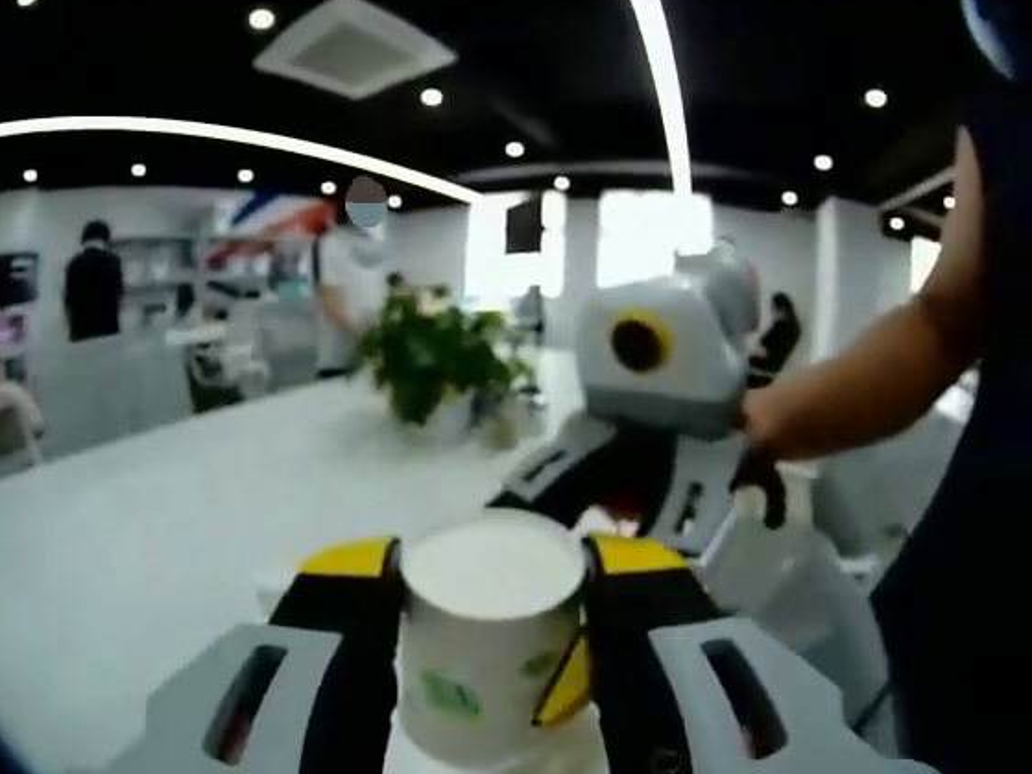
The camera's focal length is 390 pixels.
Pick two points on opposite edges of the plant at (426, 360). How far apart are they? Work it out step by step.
Physical size: about 27.3 cm
Edges: (387, 390), (491, 313)
Size in pixels = sqrt((491 - 387)^2 + (390 - 313)^2) = 129 px
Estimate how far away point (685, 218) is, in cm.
443.8
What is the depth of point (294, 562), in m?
0.430
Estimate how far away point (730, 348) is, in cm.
13.8
